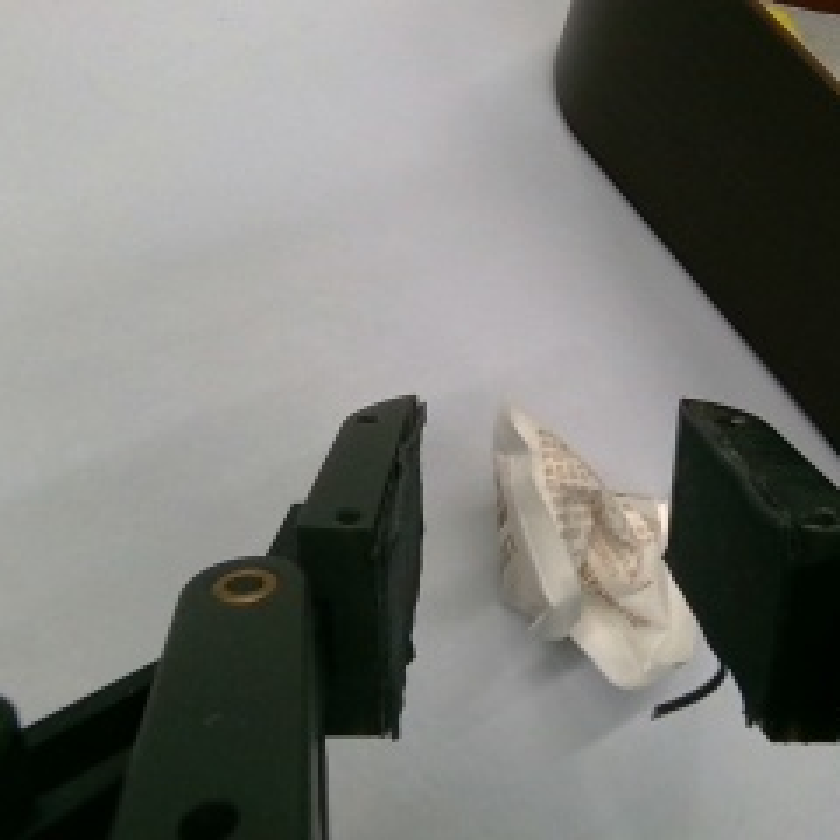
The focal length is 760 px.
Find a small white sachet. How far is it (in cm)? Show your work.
Position in the image: (582, 533)
Edge pixels: (533, 632), (621, 494)
Span in the image = sqrt((621 - 533)^2 + (632 - 494)^2) = 164 px
True span ≈ 3.1 cm
Distance = focal length * true span / span in the image = 760 * 3.1 / 164 = 14.4 cm
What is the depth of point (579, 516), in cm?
13.7
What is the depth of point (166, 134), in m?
0.184
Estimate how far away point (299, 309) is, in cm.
17.0
